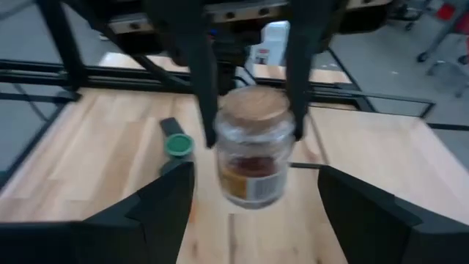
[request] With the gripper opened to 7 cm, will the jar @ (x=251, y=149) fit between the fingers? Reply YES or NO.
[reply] YES
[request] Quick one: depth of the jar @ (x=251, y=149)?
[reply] About 10.9 cm from the camera.
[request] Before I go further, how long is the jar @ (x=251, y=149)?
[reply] around 6.6 cm
